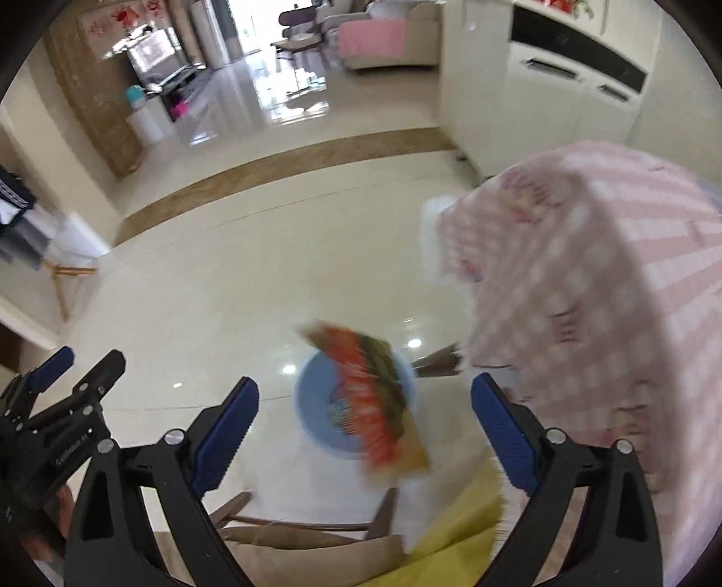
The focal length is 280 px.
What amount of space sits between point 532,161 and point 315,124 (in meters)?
1.714

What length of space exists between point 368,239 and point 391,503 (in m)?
0.836

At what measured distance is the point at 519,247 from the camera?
0.564 ft

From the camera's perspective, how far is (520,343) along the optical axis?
17.6 centimetres

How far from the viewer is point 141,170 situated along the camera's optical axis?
62.96 inches

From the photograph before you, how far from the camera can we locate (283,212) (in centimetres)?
108.6

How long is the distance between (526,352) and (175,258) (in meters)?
1.324

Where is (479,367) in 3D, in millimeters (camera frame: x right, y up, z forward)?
(111, -62, 244)

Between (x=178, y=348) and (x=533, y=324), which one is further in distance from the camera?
(x=178, y=348)

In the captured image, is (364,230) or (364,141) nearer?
(364,230)

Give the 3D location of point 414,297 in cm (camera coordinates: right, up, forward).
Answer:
(16.4, 1.7, 87.0)

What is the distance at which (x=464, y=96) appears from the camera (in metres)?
0.908

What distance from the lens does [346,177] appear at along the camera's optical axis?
1.154 m

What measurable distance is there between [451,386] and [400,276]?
386 millimetres

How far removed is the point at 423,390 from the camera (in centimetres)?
74.4

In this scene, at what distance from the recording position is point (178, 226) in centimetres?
113.8

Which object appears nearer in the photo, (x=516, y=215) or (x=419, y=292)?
(x=516, y=215)
